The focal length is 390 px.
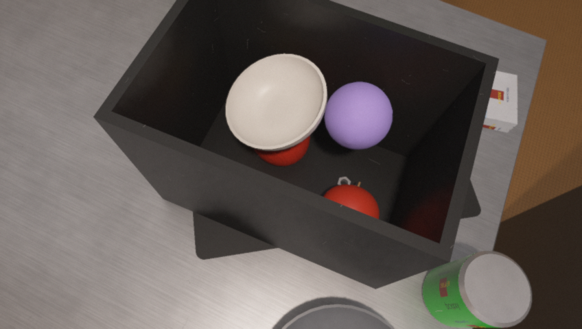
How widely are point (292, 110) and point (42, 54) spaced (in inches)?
17.16

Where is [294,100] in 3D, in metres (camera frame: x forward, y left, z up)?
(0.431, -0.003, 0.071)

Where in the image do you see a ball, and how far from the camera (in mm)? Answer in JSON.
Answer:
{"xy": [358, 115], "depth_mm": 355}

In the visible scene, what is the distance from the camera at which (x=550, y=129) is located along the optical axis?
1.588 metres

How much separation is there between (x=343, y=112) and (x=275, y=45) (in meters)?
0.145

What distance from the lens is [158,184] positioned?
1.471ft

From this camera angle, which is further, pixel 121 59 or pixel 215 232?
pixel 121 59

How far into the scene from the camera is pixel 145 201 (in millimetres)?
518

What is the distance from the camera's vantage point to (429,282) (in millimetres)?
467

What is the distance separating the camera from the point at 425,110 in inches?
17.68

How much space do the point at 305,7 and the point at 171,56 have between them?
14.0 cm

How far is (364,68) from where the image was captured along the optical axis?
1.402ft

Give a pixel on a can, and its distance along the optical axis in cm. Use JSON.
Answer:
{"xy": [478, 292], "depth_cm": 38.5}

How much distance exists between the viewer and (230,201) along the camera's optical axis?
1.254ft

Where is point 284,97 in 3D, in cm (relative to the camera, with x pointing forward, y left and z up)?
(43.6, 0.7, 7.5)

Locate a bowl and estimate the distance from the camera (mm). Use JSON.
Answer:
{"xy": [276, 102], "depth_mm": 436}

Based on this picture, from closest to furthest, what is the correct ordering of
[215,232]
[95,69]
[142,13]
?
1. [215,232]
2. [95,69]
3. [142,13]

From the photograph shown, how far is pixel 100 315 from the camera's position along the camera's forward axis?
18.17 inches

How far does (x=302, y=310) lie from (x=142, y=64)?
331 mm

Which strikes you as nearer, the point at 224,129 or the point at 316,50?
the point at 316,50
